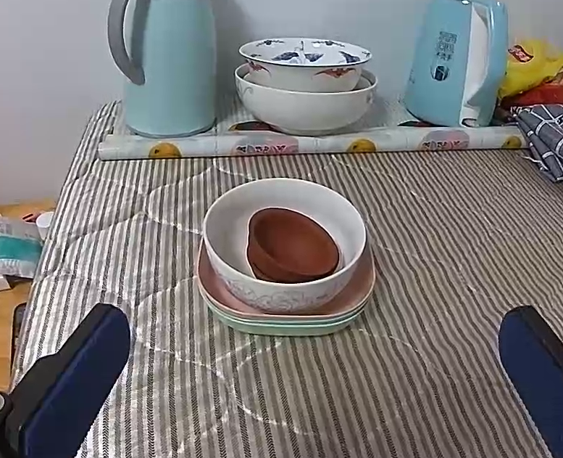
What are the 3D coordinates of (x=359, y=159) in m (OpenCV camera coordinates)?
(0.100, -0.088, 0.557)

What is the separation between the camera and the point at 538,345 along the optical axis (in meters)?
0.088

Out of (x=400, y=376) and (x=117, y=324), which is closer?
(x=117, y=324)

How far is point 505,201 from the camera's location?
0.504 meters

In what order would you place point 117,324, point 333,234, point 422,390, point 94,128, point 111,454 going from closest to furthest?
point 117,324 → point 111,454 → point 422,390 → point 333,234 → point 94,128

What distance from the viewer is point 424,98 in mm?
627

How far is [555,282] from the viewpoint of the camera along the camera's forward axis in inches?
15.63

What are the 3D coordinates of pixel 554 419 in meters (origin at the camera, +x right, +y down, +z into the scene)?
(0.058, 0.043, 0.077)

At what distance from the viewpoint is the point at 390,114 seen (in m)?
0.674

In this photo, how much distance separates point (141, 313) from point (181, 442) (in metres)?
0.121

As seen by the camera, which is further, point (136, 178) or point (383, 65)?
point (383, 65)

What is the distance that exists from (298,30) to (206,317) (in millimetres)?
477

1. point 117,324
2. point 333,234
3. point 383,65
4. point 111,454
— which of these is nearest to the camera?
point 117,324

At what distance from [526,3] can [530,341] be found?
2.713 feet

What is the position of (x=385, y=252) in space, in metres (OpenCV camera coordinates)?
(0.101, 0.024, 0.430)

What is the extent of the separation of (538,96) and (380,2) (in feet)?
1.038

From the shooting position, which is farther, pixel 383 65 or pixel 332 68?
pixel 383 65

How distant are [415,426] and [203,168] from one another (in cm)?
36.7

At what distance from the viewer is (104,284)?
37.6cm

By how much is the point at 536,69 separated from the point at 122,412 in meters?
0.769

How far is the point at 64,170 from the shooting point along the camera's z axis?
27.64 inches

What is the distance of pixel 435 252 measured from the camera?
431 mm

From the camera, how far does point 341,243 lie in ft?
1.161
